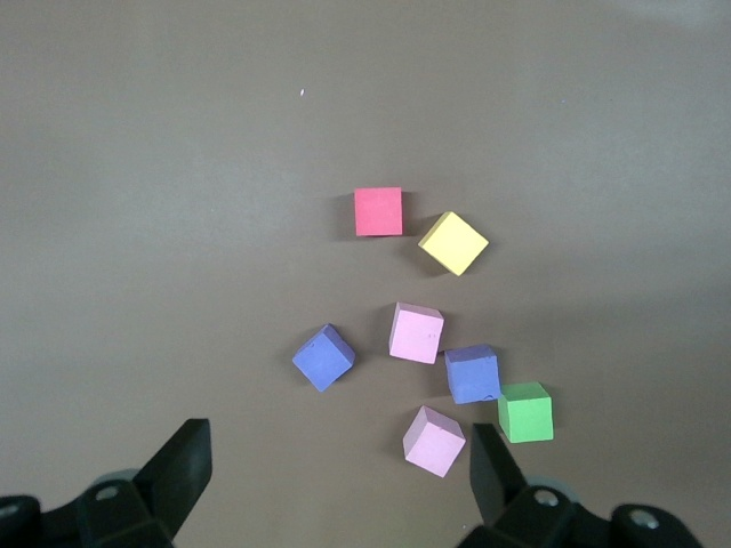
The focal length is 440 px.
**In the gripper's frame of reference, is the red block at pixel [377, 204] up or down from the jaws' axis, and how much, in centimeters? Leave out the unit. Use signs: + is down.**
-12.1

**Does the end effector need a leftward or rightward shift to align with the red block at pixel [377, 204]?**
right

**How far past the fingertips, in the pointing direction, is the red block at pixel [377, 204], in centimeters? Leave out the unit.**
41.3

